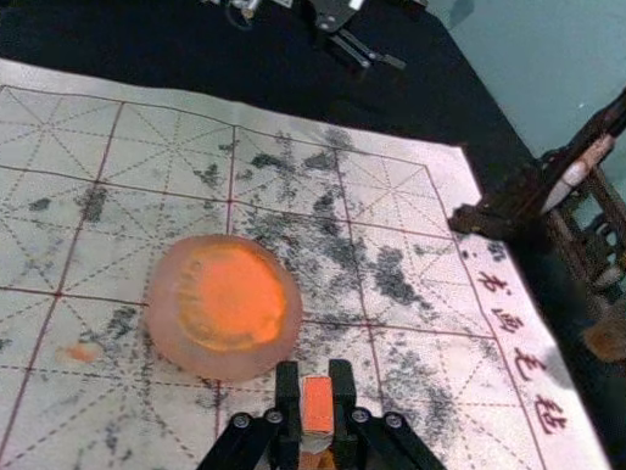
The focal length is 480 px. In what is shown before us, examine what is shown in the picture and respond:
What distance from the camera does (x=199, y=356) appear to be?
26.6cm

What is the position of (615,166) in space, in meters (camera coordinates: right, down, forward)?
(0.288, -0.066, 0.466)

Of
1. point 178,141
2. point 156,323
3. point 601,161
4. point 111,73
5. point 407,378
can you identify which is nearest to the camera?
point 156,323

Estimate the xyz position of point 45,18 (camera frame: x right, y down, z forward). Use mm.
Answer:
(-274, -222, 469)

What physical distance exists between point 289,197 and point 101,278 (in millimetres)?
161

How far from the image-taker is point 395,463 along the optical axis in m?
0.13

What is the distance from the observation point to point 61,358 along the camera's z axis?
9.97 inches

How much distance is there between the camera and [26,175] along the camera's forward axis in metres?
0.33

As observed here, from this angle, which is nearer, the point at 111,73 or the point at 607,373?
the point at 607,373

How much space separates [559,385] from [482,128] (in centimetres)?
33.5

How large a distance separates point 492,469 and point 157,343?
207 millimetres

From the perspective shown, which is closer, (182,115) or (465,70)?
(182,115)

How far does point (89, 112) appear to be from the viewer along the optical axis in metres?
0.39

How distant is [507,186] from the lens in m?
0.40

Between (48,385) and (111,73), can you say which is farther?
(111,73)

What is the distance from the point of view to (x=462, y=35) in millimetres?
756

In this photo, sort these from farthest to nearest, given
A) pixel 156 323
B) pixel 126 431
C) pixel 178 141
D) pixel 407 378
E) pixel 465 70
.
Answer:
pixel 465 70, pixel 178 141, pixel 407 378, pixel 156 323, pixel 126 431

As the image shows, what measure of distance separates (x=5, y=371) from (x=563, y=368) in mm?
359

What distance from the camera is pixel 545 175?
0.39 m

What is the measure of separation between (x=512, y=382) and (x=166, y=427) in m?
0.23

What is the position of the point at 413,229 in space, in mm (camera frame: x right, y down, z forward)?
(85, -5, 415)

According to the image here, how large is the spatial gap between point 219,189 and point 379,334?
6.43 inches

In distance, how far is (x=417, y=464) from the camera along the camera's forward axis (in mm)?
129
